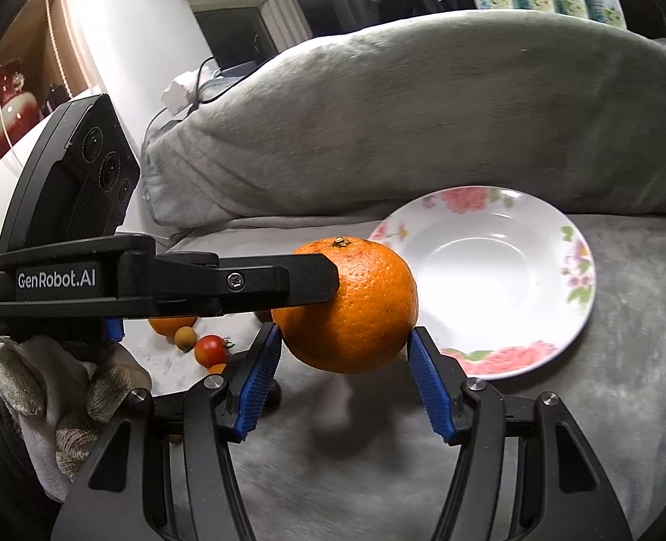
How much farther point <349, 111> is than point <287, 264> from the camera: 10.7 cm.
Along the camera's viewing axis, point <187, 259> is 7.3 cm out.
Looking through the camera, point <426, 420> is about 13.5 cm away.
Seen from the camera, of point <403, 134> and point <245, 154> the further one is point <245, 154>.
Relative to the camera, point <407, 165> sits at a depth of 22.5 cm.
